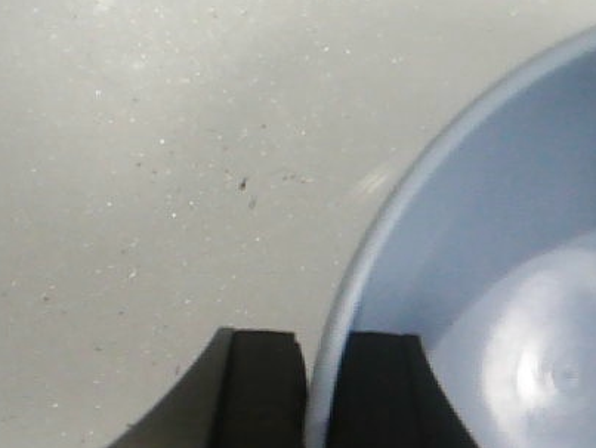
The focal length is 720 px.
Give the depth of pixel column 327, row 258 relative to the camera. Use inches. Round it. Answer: 7 inches
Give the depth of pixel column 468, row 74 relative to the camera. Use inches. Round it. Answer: 7 inches
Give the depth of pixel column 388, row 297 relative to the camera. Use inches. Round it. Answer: 5 inches
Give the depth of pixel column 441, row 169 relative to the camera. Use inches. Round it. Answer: 5 inches
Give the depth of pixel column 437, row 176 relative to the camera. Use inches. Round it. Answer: 5 inches
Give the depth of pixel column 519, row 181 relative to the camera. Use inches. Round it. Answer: 6 inches
